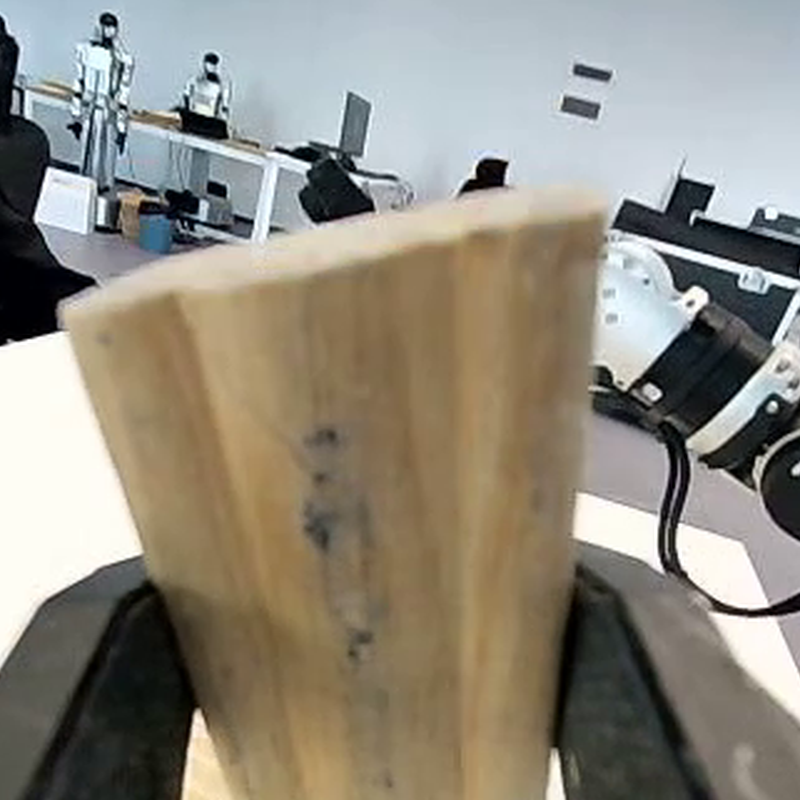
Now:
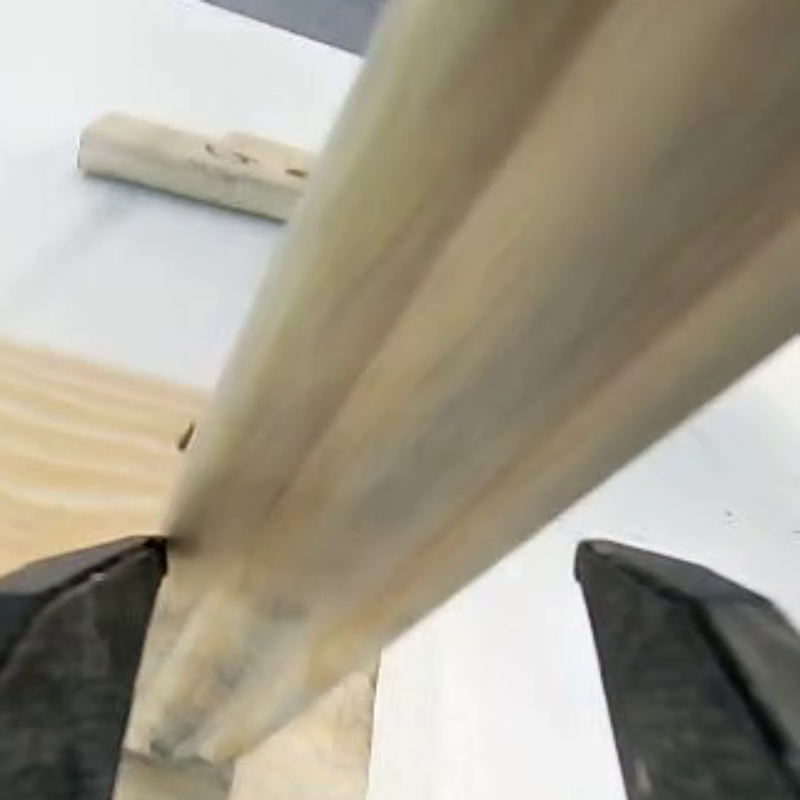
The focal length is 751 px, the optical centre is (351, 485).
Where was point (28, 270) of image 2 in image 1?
hidden
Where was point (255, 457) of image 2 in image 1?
moved
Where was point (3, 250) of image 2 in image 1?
hidden
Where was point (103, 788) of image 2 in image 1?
on the gripper
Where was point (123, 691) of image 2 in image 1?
on the gripper
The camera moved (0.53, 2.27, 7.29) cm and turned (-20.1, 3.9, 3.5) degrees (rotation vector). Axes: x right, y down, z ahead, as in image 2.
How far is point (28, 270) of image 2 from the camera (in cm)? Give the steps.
Match in image 1: hidden, so can't triangulate
Depth ~ 31.7 cm
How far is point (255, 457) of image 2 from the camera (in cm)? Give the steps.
Match in image 1: it moved, so can't triangulate
Depth ~ 8.2 cm
